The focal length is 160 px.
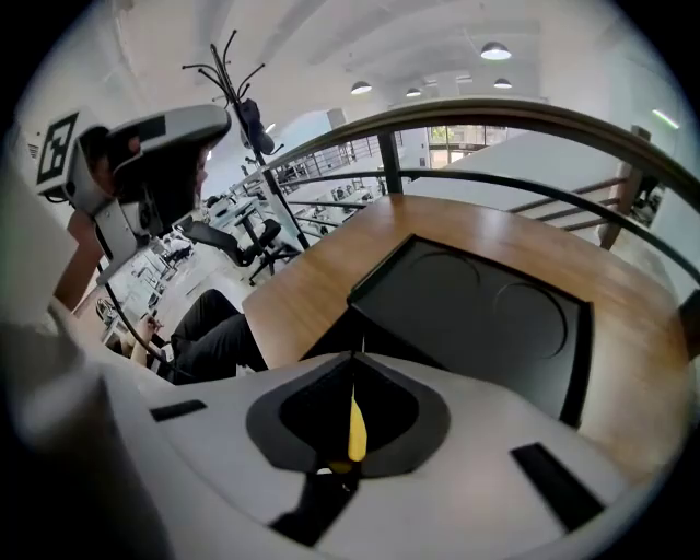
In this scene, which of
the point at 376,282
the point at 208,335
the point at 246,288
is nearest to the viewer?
the point at 376,282

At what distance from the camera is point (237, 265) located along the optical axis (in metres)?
1.501

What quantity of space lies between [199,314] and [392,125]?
129.1cm

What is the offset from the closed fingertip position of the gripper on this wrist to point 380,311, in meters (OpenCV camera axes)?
(0.037, -0.017, 0.064)

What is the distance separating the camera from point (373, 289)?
7.56 inches

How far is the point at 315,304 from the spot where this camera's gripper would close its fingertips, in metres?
0.200

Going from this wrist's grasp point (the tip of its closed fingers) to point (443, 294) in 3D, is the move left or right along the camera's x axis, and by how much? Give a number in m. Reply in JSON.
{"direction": "right", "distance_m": 0.104}

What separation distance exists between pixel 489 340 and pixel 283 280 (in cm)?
38.4

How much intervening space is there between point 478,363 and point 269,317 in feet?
1.082

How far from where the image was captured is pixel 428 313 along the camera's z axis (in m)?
0.153

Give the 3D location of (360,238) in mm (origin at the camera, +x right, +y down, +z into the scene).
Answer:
(22, -94, 409)

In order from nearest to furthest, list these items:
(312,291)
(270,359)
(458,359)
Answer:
(458,359), (270,359), (312,291)

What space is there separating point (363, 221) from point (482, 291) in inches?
15.05

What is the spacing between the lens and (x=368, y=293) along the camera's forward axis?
19.0cm

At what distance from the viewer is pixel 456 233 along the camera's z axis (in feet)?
1.091

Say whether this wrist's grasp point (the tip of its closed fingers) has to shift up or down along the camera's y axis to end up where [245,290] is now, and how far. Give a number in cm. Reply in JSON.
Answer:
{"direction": "down", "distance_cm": 12.0}

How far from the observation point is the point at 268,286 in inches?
14.71

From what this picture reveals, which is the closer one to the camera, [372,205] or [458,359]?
[458,359]

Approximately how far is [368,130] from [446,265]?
2.158ft

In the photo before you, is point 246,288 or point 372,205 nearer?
point 372,205

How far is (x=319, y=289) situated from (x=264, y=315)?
12.8 cm

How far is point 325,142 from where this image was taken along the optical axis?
0.692 m

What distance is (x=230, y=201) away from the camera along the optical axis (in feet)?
6.769

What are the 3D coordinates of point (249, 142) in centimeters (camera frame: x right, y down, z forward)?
(-48.6, -64.0, 58.9)

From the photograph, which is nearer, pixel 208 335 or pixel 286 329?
pixel 286 329

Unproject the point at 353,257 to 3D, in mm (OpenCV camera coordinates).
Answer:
(5, -42, 364)

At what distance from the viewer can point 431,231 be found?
0.361 m
